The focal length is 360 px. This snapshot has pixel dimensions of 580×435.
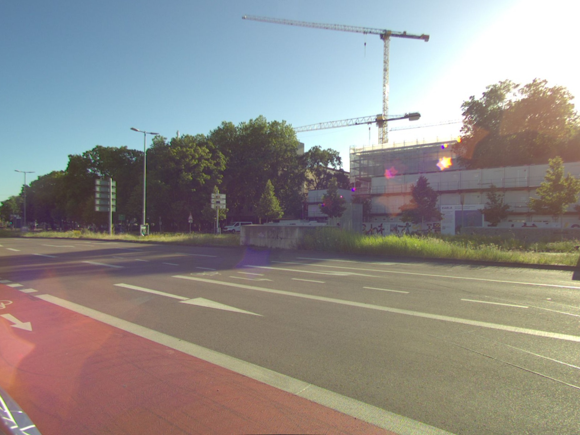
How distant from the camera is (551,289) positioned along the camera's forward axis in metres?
7.44

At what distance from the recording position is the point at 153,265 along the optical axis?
42.1 ft

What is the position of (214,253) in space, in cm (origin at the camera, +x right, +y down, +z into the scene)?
(-351, 163, 1668)

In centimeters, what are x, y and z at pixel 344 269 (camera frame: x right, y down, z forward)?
(162, 150, 1079)

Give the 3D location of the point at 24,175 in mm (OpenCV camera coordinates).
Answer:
(-35806, -5426, 48146)

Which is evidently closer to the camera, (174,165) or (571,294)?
(571,294)

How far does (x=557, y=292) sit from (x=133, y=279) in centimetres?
967

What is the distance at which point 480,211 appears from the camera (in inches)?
1655

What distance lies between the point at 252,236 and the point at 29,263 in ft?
30.5

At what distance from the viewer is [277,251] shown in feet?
55.0

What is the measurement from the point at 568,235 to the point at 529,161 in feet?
92.6

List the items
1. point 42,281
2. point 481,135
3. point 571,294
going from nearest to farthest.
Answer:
point 571,294, point 42,281, point 481,135

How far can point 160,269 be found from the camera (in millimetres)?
11663

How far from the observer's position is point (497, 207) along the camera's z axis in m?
41.0

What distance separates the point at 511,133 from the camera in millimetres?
50027

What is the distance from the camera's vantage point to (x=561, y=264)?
10.4m

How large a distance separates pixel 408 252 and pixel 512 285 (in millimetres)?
5319

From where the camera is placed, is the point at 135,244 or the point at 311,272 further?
the point at 135,244

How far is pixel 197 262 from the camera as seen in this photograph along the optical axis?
13351 millimetres

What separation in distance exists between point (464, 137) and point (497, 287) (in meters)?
60.3

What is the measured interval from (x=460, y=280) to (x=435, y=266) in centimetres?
266

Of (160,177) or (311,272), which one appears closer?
(311,272)

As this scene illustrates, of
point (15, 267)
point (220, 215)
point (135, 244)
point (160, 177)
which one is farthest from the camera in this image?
point (160, 177)
